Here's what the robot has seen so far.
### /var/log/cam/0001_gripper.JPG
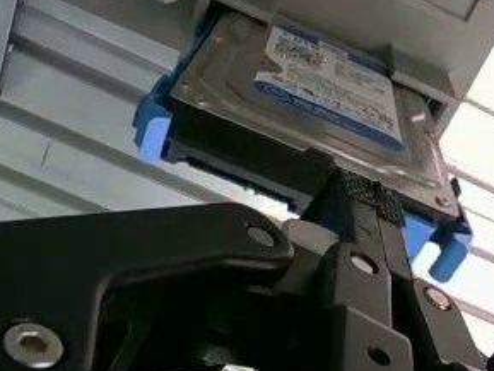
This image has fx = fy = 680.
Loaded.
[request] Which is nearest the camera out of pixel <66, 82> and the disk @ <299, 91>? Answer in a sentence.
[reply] Out of pixel <66, 82> and the disk @ <299, 91>, closest to the camera is the disk @ <299, 91>.
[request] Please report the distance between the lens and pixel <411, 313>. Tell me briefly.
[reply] The camera's distance to pixel <411, 313> comes out to 0.118 m.
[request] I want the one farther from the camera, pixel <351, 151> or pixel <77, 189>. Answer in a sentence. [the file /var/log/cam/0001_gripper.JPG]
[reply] Comparing how far pixel <351, 151> and pixel <77, 189> are from the camera, the farther is pixel <77, 189>.
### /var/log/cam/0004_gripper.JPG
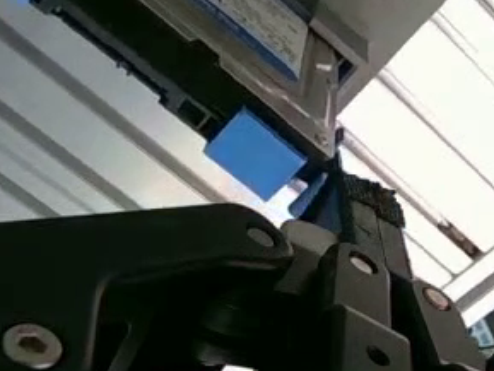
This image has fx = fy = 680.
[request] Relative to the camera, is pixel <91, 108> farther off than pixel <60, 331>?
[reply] Yes
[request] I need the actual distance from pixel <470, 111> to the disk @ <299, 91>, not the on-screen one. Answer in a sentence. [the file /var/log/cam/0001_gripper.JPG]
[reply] The real-world distance between pixel <470, 111> and the disk @ <299, 91> is approximately 0.147 m.
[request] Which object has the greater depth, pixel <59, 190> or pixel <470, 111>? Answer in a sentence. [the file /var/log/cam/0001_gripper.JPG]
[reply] Measured from the camera, the farther of pixel <59, 190> and pixel <470, 111> is pixel <59, 190>.
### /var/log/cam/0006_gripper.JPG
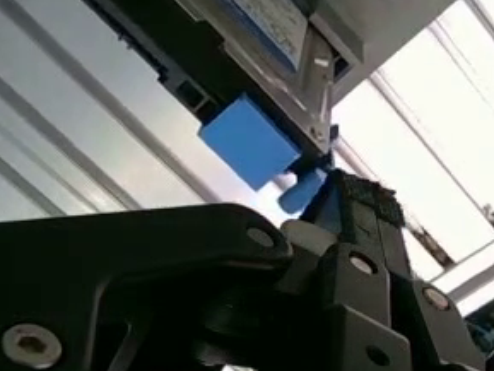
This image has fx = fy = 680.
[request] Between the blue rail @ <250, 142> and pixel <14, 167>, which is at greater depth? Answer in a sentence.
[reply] When the blue rail @ <250, 142> and pixel <14, 167> are compared by camera distance, the farther is pixel <14, 167>.
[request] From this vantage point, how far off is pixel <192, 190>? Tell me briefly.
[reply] The camera's distance to pixel <192, 190> comes out to 0.408 m.
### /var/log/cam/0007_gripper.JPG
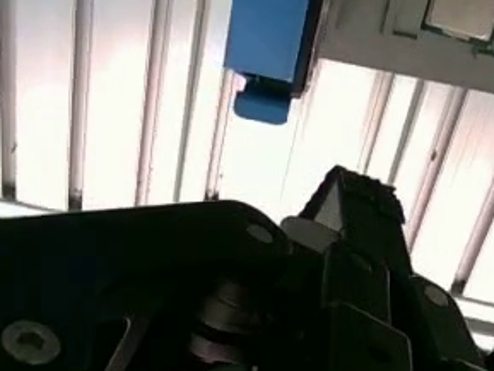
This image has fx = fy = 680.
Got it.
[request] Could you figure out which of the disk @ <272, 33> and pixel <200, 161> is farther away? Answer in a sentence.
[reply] Comparing pixel <200, 161> and the disk @ <272, 33>, the more distant object is pixel <200, 161>.
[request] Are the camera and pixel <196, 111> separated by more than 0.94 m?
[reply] No
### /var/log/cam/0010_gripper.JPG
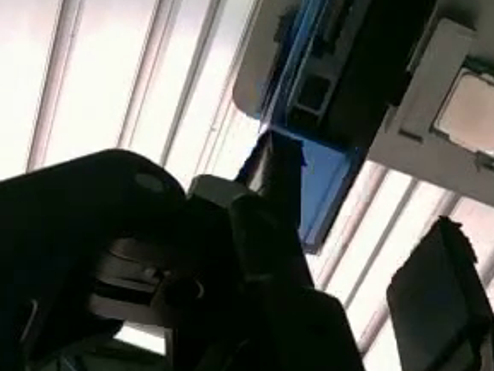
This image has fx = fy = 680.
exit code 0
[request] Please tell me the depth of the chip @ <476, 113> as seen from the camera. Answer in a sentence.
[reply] Relative to the camera, the chip @ <476, 113> sits at a depth of 0.298 m.
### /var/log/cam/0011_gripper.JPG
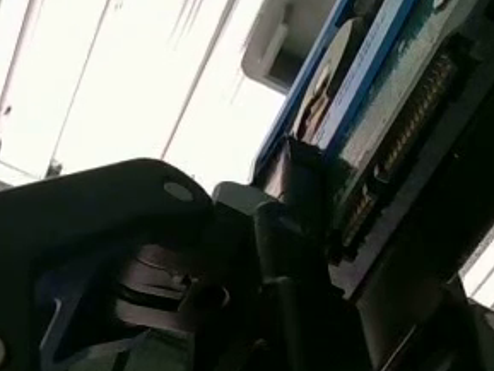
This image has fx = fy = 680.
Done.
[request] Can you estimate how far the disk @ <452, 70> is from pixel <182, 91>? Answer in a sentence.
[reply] The disk @ <452, 70> lies at a distance from pixel <182, 91> of about 0.336 m.
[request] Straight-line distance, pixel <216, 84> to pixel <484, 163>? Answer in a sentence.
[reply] A straight line from pixel <216, 84> to pixel <484, 163> would be 0.329 m long.
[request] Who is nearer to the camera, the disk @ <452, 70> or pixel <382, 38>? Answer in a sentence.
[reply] Depth-wise, of the disk @ <452, 70> and pixel <382, 38>, the nearer is the disk @ <452, 70>.
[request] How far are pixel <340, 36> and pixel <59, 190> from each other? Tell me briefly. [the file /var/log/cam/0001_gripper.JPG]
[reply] Between pixel <340, 36> and pixel <59, 190>, the distance is 0.191 m.
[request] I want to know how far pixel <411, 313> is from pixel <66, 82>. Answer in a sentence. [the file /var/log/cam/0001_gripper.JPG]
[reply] A straight line from pixel <411, 313> to pixel <66, 82> would be 0.307 m long.
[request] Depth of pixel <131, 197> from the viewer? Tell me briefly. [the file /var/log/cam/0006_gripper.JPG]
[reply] Pixel <131, 197> lies at roughly 0.415 m from the camera.
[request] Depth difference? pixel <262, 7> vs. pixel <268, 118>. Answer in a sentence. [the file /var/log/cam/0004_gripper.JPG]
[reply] Subtracting the depth of pixel <268, 118> from that of pixel <262, 7> gives 0.070 m.
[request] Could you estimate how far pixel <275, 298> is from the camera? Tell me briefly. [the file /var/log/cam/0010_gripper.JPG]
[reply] Measured from the camera, pixel <275, 298> is 0.090 m away.
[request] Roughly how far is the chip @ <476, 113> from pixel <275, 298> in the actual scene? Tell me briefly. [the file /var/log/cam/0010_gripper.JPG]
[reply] The chip @ <476, 113> and pixel <275, 298> are 0.235 m apart.
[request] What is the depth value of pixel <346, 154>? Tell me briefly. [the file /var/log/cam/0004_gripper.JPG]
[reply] The camera is separated from pixel <346, 154> by 0.385 m.
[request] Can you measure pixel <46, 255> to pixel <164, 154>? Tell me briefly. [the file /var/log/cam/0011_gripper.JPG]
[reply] The 3D distance between pixel <46, 255> and pixel <164, 154> comes to 0.366 m.
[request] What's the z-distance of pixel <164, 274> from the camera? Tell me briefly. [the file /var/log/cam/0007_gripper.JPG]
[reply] The photo places pixel <164, 274> at a depth of 0.097 m.
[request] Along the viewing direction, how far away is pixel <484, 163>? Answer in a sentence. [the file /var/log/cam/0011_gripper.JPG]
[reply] From the look of it, pixel <484, 163> is 0.107 m from the camera.
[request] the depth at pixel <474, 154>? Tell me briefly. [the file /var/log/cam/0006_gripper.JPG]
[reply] The distance from the camera to pixel <474, 154> is 0.373 m.
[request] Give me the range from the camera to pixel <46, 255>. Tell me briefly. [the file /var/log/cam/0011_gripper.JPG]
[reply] The range from the camera to pixel <46, 255> is 0.087 m.
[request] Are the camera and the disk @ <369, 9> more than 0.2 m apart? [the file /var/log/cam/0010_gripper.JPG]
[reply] No
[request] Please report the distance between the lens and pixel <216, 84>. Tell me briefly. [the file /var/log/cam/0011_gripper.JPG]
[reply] The camera is separated from pixel <216, 84> by 0.426 m.
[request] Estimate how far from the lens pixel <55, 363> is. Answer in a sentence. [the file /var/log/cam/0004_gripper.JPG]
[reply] Relative to the camera, pixel <55, 363> sits at a depth of 0.073 m.
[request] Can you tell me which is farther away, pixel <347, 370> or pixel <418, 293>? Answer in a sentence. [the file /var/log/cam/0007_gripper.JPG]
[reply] Ranking pixel <347, 370> and pixel <418, 293> by depth, the farther comes out as pixel <418, 293>.
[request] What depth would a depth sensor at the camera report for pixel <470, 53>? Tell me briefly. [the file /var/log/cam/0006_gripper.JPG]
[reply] Pixel <470, 53> appears at a camera distance of 0.350 m.
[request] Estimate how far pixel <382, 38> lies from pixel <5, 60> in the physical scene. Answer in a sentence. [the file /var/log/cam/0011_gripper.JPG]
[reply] A string stretched from pixel <5, 60> to pixel <382, 38> would measure 0.339 m.
